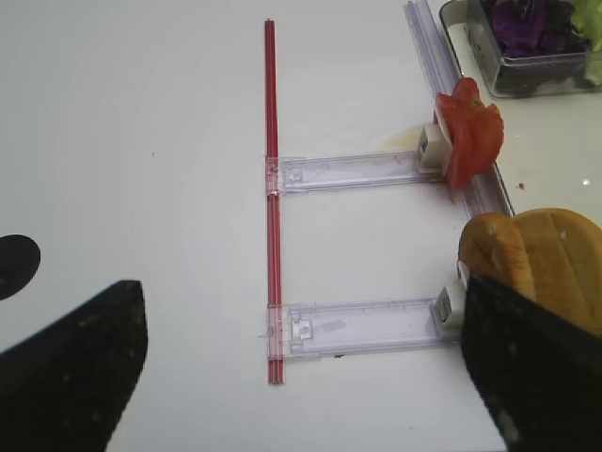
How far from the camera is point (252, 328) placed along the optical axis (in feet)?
1.117

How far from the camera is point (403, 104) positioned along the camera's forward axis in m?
0.451

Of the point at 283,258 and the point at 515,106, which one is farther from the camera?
the point at 515,106

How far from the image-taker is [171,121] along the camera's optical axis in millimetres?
459

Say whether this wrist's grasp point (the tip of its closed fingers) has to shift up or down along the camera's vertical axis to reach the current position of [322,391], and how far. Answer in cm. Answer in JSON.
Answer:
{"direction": "down", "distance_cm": 9.9}

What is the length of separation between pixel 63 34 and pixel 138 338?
0.546m

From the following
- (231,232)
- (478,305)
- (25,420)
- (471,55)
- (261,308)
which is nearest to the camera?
(25,420)

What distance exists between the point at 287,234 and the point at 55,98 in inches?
11.85

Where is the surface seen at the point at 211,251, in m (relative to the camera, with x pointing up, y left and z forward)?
(-0.039, 0.074, 0.377)

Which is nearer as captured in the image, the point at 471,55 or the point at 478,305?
the point at 478,305

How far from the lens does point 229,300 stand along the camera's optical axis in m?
0.353

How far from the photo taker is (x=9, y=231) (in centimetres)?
40.1

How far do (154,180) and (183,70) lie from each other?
14.6 cm

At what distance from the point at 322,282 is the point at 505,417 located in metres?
0.257

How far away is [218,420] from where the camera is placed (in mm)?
309

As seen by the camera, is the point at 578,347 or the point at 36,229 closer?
the point at 578,347

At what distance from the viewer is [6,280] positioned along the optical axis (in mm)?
374

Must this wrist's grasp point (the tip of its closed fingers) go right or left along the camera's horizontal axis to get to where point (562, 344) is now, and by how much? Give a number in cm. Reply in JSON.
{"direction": "right", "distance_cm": 4.5}

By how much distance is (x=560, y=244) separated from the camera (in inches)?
11.03

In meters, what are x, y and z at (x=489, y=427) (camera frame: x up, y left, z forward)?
(-0.142, -0.120, 0.296)

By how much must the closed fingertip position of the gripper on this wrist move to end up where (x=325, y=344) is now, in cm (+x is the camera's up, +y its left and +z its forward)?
(-7.2, -1.6, 20.9)

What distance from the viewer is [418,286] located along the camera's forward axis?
1.146ft

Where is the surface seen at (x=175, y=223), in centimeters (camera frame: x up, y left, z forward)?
(-1.6, 10.8, 39.4)

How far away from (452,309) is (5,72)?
52.5 cm

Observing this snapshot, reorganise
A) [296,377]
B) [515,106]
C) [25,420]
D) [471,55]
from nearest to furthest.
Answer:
[25,420] < [296,377] < [515,106] < [471,55]

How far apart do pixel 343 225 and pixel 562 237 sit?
159 millimetres

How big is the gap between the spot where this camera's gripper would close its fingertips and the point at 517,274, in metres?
0.178
